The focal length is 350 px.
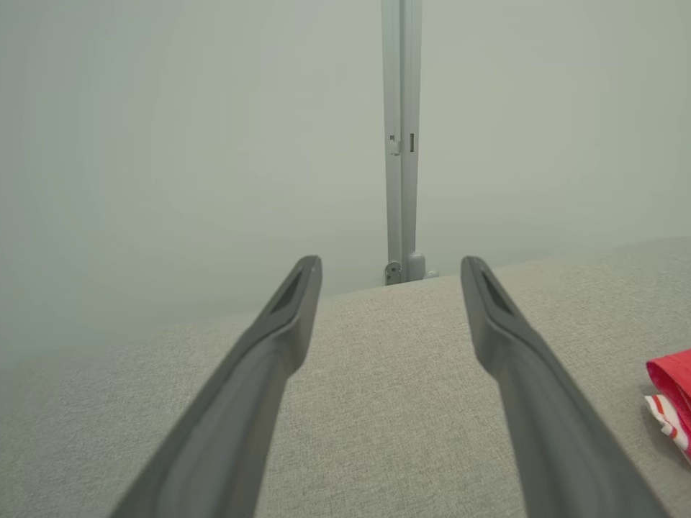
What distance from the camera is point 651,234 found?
2.891 ft

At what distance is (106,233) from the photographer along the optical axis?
0.63 metres

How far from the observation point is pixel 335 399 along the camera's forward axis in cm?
28.3

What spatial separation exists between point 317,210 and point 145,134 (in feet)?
0.99

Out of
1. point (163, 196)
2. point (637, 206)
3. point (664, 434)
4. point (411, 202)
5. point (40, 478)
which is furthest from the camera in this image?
point (637, 206)

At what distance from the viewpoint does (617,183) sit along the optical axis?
0.79 meters

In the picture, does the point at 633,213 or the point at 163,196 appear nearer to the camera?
the point at 163,196

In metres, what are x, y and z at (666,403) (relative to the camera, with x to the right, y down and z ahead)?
(0.223, 0.102, 0.221)

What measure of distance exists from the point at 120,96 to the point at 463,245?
69.2cm

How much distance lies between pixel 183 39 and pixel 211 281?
1.349 ft

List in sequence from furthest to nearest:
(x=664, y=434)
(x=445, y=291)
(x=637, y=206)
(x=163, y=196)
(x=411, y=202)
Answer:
(x=637, y=206) > (x=411, y=202) > (x=163, y=196) > (x=445, y=291) > (x=664, y=434)

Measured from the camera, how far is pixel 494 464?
0.728 feet

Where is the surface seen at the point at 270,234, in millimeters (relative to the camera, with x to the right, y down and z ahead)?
(-140, -47, 686)

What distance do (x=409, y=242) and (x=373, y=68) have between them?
0.35 m

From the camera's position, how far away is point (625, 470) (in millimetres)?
49

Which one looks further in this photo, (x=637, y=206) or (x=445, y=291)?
(x=637, y=206)

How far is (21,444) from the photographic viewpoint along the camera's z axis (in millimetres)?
284

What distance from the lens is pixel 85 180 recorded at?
0.59 m

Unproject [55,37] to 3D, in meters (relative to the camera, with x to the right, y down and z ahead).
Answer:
(-0.407, -0.312, 0.503)

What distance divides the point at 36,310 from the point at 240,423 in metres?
0.81

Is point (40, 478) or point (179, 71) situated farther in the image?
point (179, 71)

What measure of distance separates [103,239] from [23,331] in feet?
0.80

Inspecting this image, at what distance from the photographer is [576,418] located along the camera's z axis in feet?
0.19
